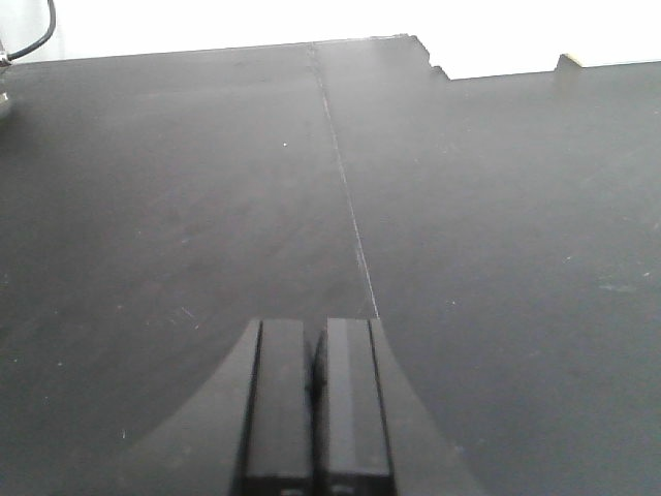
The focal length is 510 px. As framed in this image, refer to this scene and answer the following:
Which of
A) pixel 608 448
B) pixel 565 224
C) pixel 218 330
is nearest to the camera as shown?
pixel 608 448

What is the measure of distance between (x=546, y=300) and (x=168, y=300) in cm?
23.8

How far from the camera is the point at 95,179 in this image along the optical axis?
46.7cm

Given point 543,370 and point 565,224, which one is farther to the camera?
point 565,224

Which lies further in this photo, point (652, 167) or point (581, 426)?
point (652, 167)

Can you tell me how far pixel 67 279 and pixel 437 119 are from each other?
14.67 inches

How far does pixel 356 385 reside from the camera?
89mm

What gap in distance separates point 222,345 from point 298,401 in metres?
0.222

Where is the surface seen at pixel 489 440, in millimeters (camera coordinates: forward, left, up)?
(244, -81, -103)

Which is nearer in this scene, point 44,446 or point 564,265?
point 44,446

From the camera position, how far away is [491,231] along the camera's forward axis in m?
0.372

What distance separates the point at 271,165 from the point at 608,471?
1.120 ft

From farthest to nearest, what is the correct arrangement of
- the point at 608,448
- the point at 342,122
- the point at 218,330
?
the point at 342,122, the point at 218,330, the point at 608,448

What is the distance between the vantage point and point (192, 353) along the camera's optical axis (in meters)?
0.294

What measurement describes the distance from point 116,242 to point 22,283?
6.7 centimetres

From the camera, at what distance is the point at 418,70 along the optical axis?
2.122 ft

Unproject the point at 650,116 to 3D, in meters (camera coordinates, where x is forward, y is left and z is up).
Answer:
(0.516, -0.333, 0.109)

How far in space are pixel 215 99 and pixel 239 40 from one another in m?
0.186

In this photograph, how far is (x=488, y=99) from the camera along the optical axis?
0.557 metres

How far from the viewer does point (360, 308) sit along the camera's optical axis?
1.036 ft

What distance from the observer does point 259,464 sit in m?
0.074

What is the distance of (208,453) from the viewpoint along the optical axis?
0.233 ft

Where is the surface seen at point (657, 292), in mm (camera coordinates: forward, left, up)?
(318, -210, -42)
